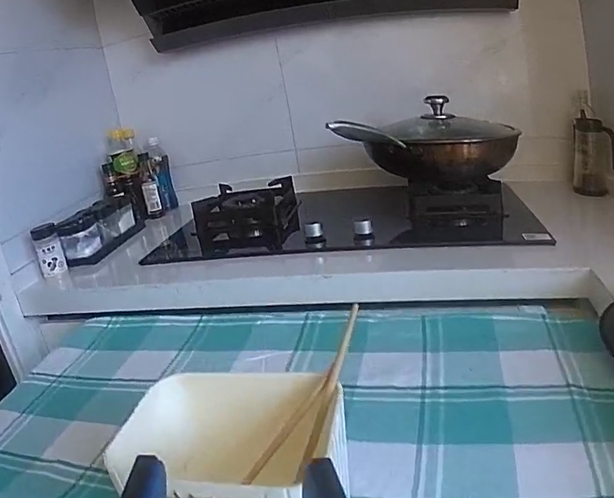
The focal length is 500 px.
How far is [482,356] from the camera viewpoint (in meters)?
0.60

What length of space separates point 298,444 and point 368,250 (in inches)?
19.41

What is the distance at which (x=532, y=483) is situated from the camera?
15.36 inches

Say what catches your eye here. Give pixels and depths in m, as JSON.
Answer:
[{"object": "checked cloth", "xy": [485, 425], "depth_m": 0.478}]

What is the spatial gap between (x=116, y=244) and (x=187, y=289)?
36.5 cm

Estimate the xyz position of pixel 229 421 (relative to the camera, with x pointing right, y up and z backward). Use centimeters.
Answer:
(-6.3, -14.3, -39.6)

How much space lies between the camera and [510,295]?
70.8 cm

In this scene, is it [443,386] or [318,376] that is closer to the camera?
[318,376]

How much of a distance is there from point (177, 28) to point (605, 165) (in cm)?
105.4

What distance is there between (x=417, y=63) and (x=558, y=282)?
0.70 metres

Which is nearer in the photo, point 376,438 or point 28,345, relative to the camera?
point 376,438

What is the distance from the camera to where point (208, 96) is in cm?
127.8

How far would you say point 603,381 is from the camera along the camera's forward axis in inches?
20.10

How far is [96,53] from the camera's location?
1228 millimetres

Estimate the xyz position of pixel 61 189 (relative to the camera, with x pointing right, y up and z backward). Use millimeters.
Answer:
(-558, 155, -1058)

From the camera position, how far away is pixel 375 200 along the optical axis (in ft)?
3.65

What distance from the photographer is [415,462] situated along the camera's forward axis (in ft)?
1.45
